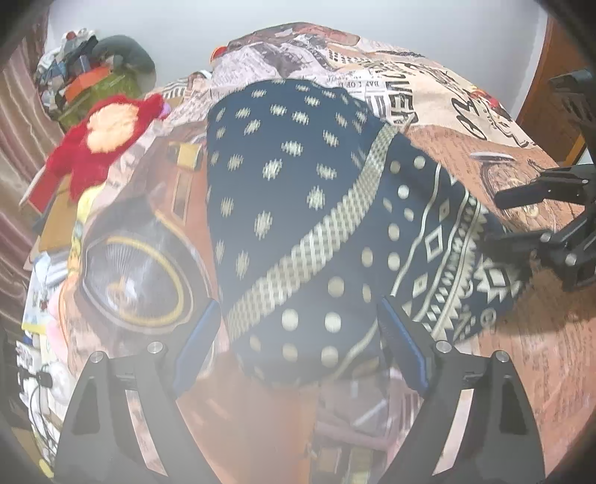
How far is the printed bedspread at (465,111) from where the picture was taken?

Around 26.8 cm.

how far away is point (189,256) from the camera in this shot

Around 15.7 cm.

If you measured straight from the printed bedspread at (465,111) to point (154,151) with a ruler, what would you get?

Around 45.8 cm.

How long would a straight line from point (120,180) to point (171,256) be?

Around 10.7 cm.

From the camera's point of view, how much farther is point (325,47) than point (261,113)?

Around 28.4 cm.

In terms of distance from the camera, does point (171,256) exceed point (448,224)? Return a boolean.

True

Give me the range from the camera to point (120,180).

Around 16.7 cm.

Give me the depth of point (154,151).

Around 18.2 cm.

